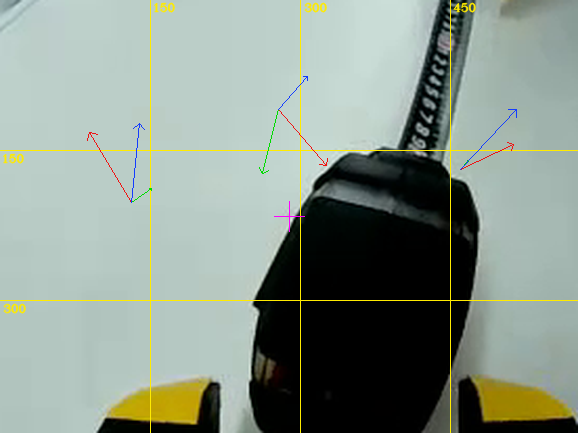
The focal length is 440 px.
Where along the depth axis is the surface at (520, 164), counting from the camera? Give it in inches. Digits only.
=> 7.9
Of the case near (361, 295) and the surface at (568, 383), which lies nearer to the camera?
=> case near (361, 295)
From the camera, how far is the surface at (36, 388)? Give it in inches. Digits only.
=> 6.0
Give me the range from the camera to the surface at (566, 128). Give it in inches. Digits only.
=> 8.4
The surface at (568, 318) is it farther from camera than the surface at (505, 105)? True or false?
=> False.
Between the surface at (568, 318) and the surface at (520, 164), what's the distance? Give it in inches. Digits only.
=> 3.3
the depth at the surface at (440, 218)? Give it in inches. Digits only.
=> 3.5
